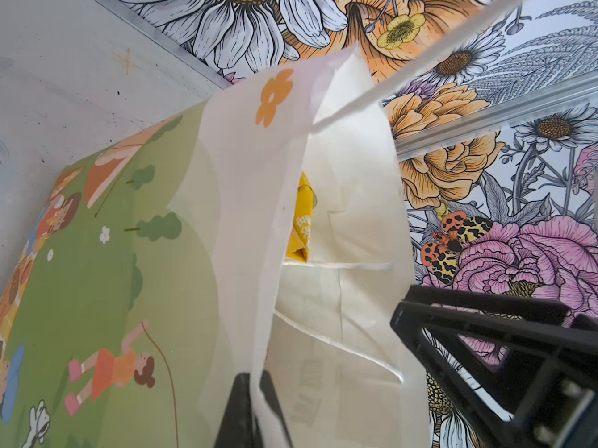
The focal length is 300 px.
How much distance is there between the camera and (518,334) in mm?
146

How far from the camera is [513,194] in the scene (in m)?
0.70

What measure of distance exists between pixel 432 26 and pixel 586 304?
529 mm

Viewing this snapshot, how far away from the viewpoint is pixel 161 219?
135mm

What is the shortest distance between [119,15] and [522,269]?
808mm

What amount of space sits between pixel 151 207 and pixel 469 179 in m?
0.75

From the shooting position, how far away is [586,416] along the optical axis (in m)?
0.13

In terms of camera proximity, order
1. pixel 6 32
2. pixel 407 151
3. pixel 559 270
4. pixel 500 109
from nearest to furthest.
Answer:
pixel 6 32
pixel 559 270
pixel 500 109
pixel 407 151

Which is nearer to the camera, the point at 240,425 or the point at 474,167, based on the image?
the point at 240,425

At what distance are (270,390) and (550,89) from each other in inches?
31.87

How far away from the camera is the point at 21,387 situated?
0.14m

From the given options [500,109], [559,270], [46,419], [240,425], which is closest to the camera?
[240,425]

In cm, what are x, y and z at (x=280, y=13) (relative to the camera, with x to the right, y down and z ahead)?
(-2.9, -27.3, 41.4)

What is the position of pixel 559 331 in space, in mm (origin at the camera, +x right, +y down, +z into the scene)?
(104, 41, 141)

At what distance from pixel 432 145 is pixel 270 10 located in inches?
20.44

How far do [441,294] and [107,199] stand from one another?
215mm

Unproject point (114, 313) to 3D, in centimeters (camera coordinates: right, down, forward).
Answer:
(-8.7, 3.9, 13.0)

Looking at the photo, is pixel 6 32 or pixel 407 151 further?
pixel 407 151

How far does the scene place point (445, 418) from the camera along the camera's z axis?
69.9 centimetres

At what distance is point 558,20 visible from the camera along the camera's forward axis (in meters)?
0.51

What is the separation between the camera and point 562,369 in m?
0.14

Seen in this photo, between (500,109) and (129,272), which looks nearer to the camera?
(129,272)

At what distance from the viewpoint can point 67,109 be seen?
266 millimetres
